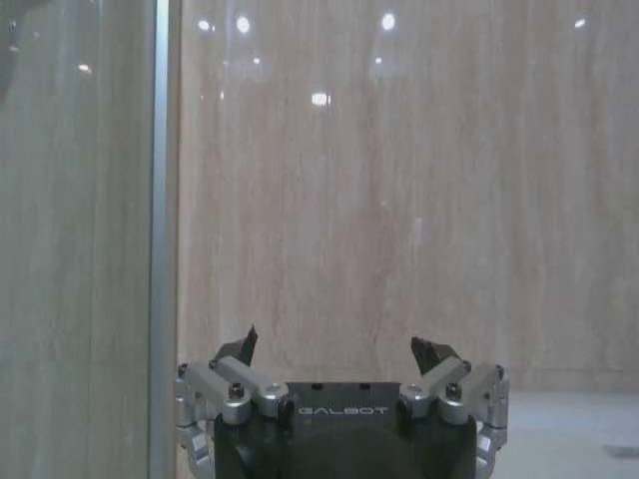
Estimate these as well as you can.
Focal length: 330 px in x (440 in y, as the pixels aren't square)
Estimate the true distance between pixel (584,76) and pixel (461,87). [m] No need to be exact. -> About 0.22 metres
Guess how far pixel (5,137) is from the lens. [m] No need to be exact. -> About 0.61 metres
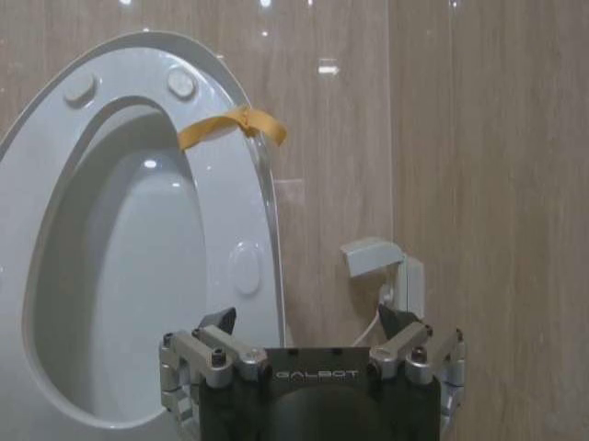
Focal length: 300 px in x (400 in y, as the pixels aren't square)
Estimate the true distance between pixel (538,246) and pixel (217,107). [m] No need to be exact. -> About 0.37 metres
Guess how far pixel (212,133) is from the lens. [m] No need to be exact. -> About 0.34 metres
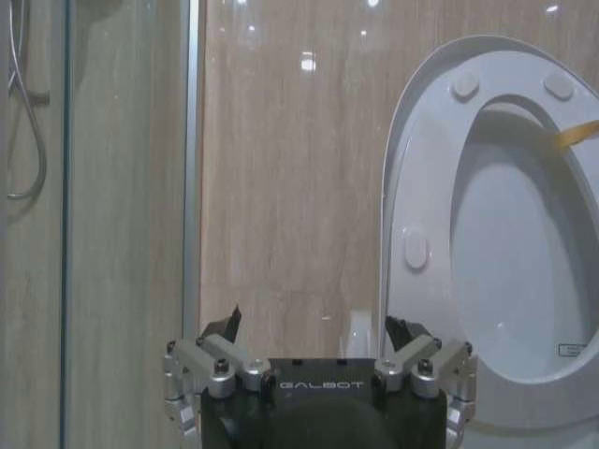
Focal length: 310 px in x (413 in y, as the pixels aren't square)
Estimate the true distance between pixel (430,129) and pixel (400,25). [m] No need to be exact. -> About 0.42 metres
Guess how far pixel (430,129) is from the lens. [m] No need to be exact. -> About 0.42 metres
